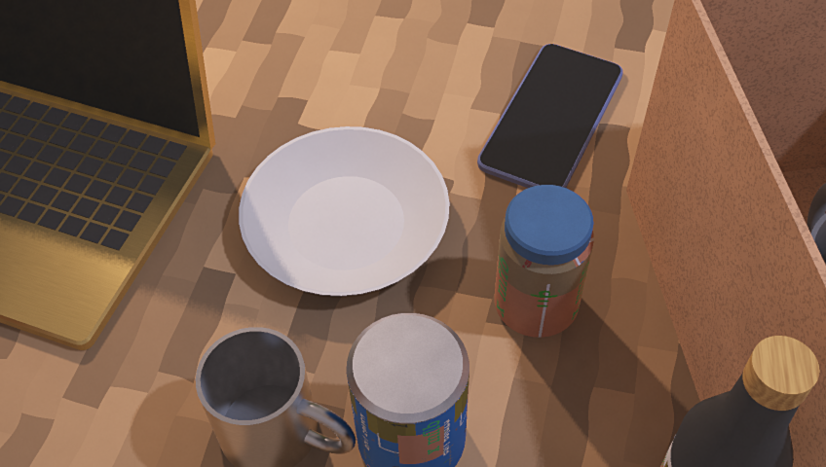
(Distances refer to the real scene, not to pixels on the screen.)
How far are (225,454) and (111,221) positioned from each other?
0.221 metres

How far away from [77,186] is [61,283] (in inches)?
3.63

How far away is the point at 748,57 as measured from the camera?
0.689 m

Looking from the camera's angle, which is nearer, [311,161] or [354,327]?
[354,327]

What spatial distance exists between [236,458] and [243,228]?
18.4cm

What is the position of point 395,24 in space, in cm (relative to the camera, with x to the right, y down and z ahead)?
(-1.6, -19.3, 92.1)

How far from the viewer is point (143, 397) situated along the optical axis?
2.317ft

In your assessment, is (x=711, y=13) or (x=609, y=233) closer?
(x=711, y=13)

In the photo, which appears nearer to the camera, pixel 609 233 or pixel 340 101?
pixel 609 233

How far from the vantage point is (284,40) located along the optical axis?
0.912m

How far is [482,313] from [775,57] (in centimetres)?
27.5

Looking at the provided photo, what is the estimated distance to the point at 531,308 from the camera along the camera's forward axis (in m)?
0.691

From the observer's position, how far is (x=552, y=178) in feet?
2.633

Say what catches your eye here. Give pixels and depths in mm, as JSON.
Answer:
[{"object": "phone", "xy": [550, 118], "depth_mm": 840}, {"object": "can", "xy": [409, 392], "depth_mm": 583}]

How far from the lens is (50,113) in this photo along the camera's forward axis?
0.848 meters

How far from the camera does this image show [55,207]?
2.593 feet

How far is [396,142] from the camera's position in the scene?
808 mm

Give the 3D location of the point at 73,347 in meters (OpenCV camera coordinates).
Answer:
(-0.248, 0.084, 0.728)
